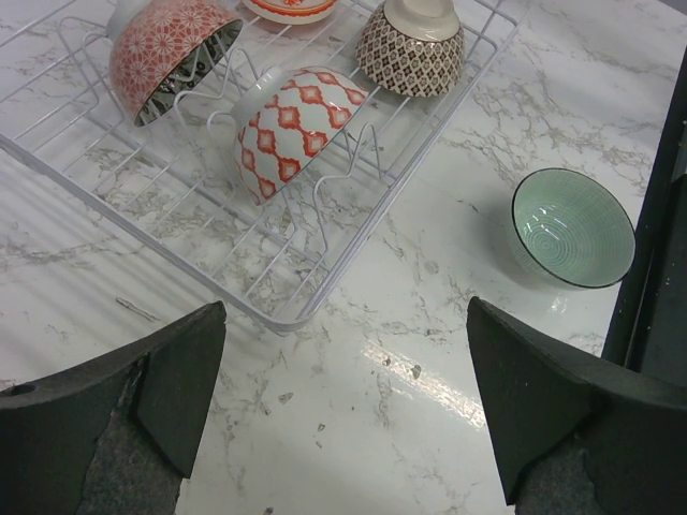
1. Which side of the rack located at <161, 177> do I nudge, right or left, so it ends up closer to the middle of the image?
Left
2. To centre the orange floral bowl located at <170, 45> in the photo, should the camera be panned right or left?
Left
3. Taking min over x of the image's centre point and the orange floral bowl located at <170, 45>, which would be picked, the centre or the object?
The object
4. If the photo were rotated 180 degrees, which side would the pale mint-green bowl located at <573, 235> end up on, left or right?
Left
